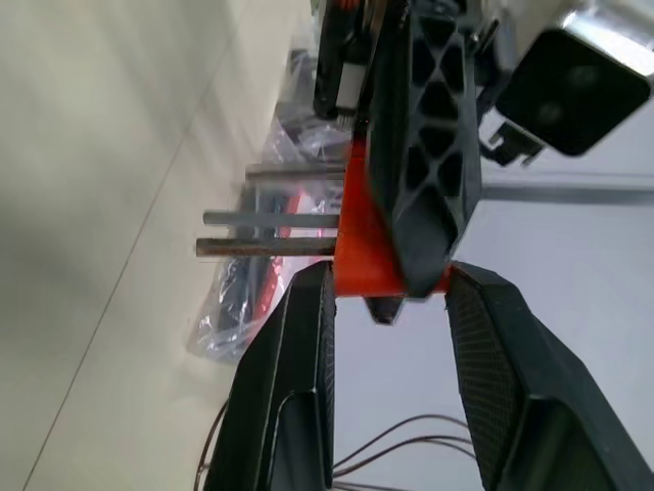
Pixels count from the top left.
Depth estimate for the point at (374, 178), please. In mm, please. About 94 mm
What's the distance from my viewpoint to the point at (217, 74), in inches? About 15.4 in
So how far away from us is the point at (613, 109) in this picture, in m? About 0.128 m
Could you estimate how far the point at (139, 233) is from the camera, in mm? About 287 mm
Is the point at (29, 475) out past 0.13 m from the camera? Yes
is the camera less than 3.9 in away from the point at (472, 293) Yes
